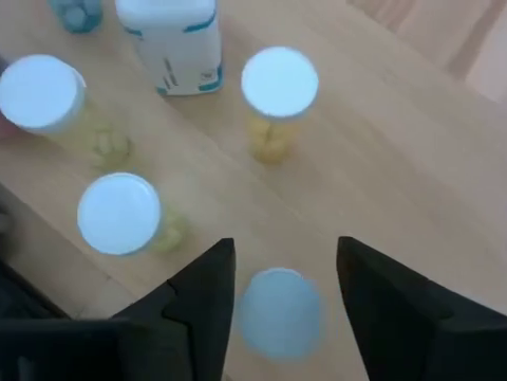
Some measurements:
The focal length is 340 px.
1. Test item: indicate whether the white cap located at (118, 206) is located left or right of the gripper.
left
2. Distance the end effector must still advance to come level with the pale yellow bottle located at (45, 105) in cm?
1.8
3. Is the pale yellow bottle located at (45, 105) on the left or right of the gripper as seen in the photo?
left
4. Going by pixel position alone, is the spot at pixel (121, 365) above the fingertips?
no
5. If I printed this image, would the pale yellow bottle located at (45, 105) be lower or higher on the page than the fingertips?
higher
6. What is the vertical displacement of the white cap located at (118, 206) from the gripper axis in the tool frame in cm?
up by 1.5
